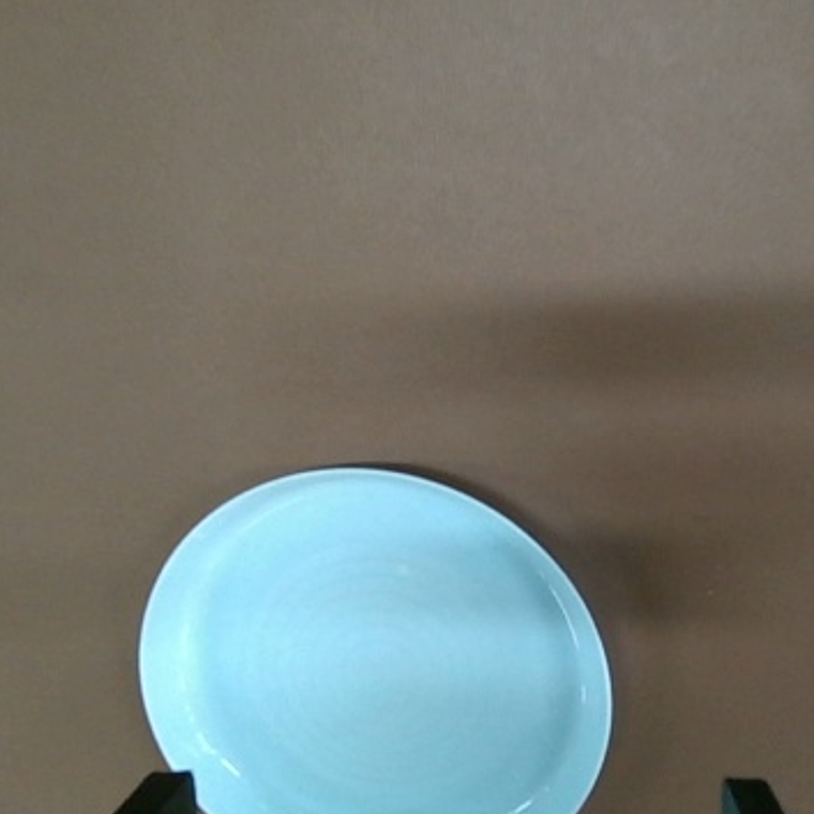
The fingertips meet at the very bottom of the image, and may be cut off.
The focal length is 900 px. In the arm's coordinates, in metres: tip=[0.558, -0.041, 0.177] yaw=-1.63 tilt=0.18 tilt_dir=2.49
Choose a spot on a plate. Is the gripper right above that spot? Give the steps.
Plate: at (374, 669)
Where the gripper would land: (541, 511)
Offset right in the image ≈ -0.066 m
Offset up in the image ≈ -0.066 m
Image right, in the arm's axes = (cos(yaw), sin(yaw)) = (cos(-1.63), sin(-1.63)) = (-0.059, -0.998)
Image up, in the arm's axes = (-sin(yaw), cos(yaw)) = (0.998, -0.059)
Move = offset right * image right + offset up * image up = -0.066 * (-0.059, -0.998) + (-0.066) * (0.998, -0.059) = (-0.062, 0.070) m
New position = tip + move = (0.558, -0.041) + (-0.062, 0.070) = (0.496, 0.029) m
Length of the move = sqrt((-0.062)^2 + 0.070^2) = 0.094 m
Lined up (within 0.02 m)? 0.094 >= 0.02, so no
